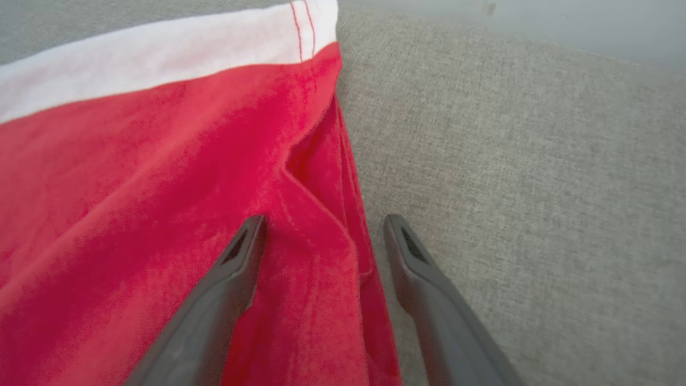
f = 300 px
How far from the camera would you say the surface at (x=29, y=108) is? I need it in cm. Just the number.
15.7
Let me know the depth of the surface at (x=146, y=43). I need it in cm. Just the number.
16.4
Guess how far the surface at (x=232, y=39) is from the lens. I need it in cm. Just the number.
16.1
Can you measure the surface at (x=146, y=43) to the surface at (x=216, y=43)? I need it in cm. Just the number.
4.1
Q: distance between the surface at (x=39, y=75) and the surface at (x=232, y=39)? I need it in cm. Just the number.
11.4
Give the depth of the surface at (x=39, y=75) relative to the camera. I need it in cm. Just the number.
16.1
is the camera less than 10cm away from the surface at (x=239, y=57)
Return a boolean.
false
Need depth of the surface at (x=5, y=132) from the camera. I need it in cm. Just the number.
14.9
